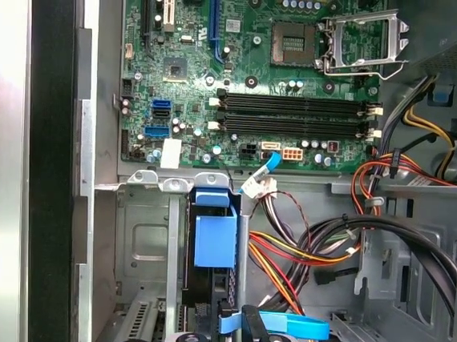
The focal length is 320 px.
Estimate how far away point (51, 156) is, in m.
0.139
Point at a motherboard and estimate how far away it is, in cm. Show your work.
Location: (222, 76)
Opposite edges: (121, 79), (378, 86)
Size in pixels = √((378 - 121)² + (86 - 79)²) = 257 px
Physical size ≈ 24.4 cm
Depth = focal length · physical size / size in pixels = 320 · 24.4 / 257 = 30.4 cm
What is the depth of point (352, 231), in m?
0.298
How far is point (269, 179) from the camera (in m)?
0.304
